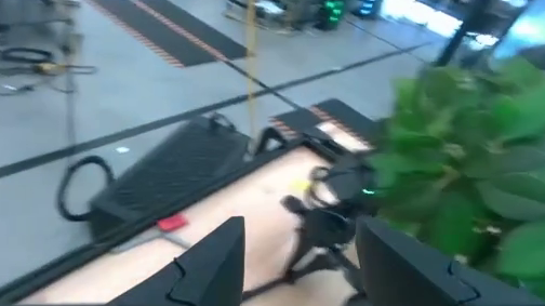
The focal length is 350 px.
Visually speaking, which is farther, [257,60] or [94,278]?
[257,60]

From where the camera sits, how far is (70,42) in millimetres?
2679

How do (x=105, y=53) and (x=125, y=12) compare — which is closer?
(x=105, y=53)

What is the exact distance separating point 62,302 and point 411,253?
1.551 ft

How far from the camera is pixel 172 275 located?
0.219ft

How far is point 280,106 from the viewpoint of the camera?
294.3 centimetres

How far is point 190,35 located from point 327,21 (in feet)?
7.671

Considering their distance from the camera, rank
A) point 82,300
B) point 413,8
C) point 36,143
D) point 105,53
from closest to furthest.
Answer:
point 82,300, point 36,143, point 105,53, point 413,8

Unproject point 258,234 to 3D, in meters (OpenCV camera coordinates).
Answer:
(-0.023, 0.141, 0.600)

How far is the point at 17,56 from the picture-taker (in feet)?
7.547

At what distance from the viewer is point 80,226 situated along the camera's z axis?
4.869 feet

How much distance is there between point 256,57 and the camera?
360.2 centimetres

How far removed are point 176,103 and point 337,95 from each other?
5.255 feet

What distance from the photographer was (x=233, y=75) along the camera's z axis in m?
3.164

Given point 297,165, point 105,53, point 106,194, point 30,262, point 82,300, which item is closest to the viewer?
point 82,300

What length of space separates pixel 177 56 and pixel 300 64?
4.309 feet

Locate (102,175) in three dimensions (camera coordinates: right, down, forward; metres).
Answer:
(-0.816, 0.110, 1.663)

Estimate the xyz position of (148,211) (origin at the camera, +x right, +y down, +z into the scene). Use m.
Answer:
(-0.196, 0.093, 0.548)

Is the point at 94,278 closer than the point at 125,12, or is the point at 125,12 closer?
the point at 94,278

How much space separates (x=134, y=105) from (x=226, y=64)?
3.839 feet

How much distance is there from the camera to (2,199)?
58.17 inches

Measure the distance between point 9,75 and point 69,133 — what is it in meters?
0.677

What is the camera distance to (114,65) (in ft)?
8.817
